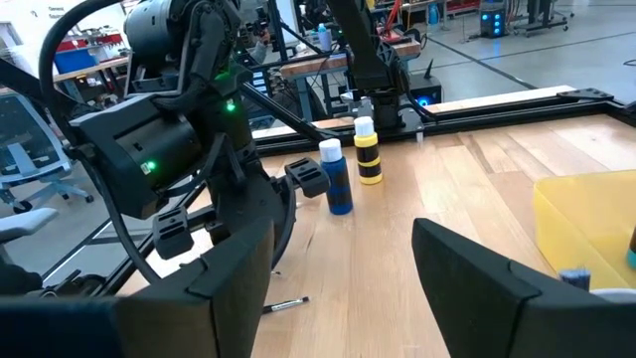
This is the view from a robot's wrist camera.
### How far does the camera sit from the spot at <518, 62>? Measure in inches.
Somewhere near 152.6 inches.

### In the actual world, the spot at <92, 129> is how far from the spot at <518, 62>? Measure in inches.
roughly 184.7 inches

### Could you work out the distance between the spot at <78, 75> and the spot at <344, 203>? Measure in inches.
~159.6 inches

